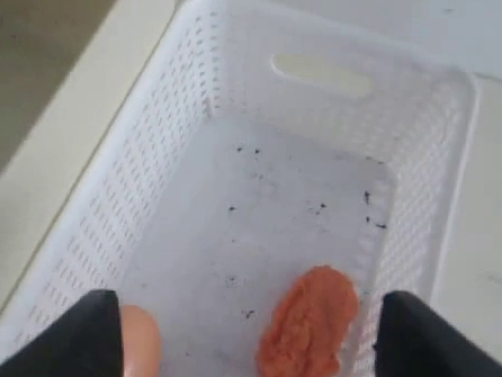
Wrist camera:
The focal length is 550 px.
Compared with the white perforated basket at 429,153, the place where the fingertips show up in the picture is lower.
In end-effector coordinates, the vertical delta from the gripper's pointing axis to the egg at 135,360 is 83 millimetres down.
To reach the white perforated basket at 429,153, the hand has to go right.
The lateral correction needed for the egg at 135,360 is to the left.
